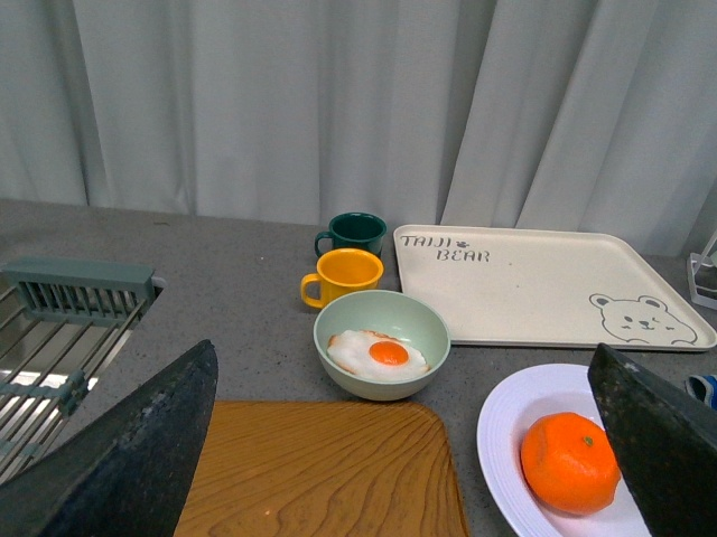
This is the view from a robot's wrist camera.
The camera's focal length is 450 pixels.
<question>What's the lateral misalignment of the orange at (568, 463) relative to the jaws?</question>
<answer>right 5.8 in</answer>
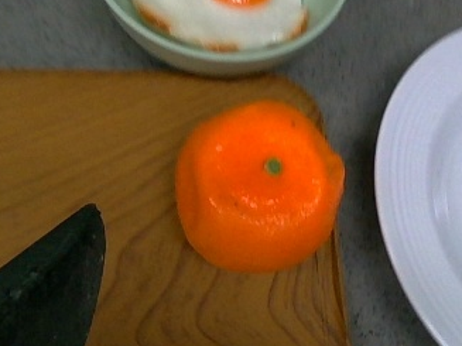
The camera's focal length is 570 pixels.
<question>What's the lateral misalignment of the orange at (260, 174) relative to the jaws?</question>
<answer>left 0.7 in</answer>
